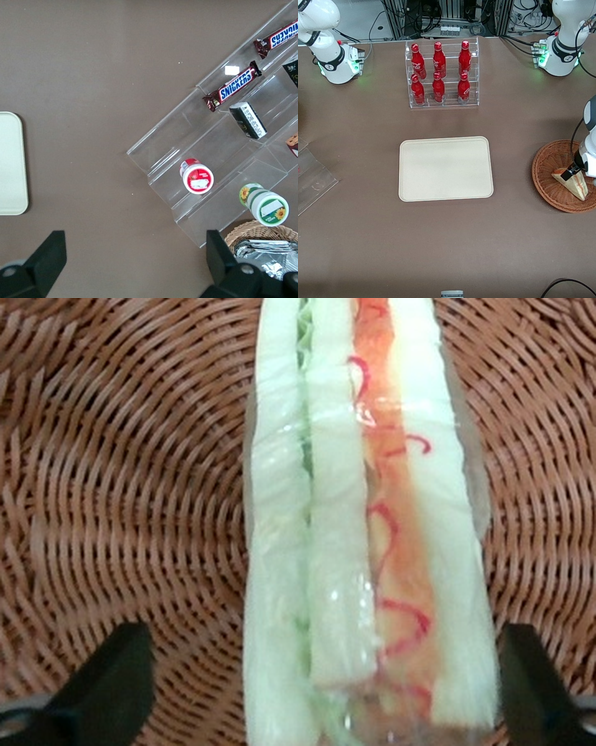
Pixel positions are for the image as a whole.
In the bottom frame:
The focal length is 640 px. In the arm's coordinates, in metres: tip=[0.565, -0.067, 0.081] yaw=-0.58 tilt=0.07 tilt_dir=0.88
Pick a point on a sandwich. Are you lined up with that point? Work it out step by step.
Sandwich: at (362, 525)
Going straight down, the gripper lands at: (332, 639)
Offset right in the image ~ 0.009 m
Offset up in the image ~ 0.036 m
Image right, in the arm's axes = (cos(yaw), sin(yaw)) = (cos(-0.58), sin(-0.58)) = (0.836, -0.548)
Image up, in the arm's axes = (-sin(yaw), cos(yaw)) = (0.548, 0.836)
Move = offset right * image right + offset up * image up = 0.009 * (0.836, -0.548) + 0.036 * (0.548, 0.836) = (0.027, 0.025) m
Target = tip + move = (0.565, -0.067) + (0.027, 0.025) = (0.592, -0.042) m
Length of the move = sqrt(0.027**2 + 0.025**2) = 0.037 m
Lined up (within 0.02 m)? 0.037 >= 0.02, so no
